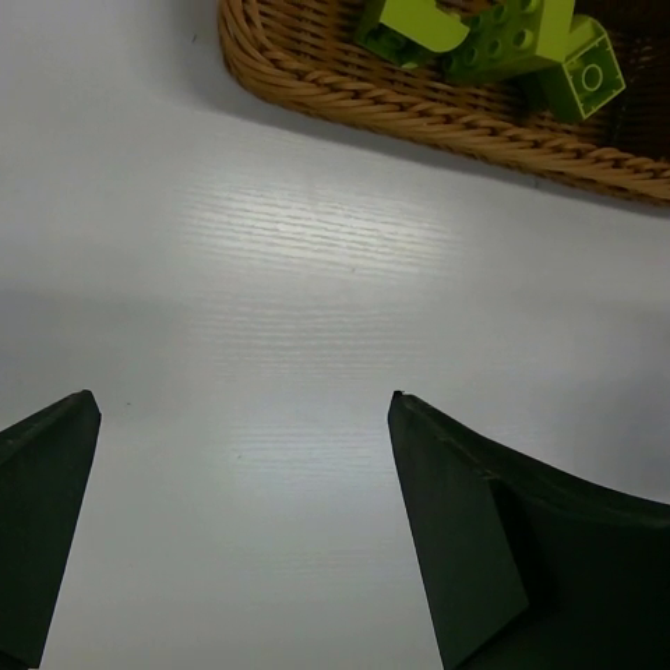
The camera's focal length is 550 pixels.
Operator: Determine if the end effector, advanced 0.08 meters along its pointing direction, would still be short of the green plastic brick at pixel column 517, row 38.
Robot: Yes
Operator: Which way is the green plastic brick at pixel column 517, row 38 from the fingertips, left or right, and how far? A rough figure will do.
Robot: Right by 13 centimeters
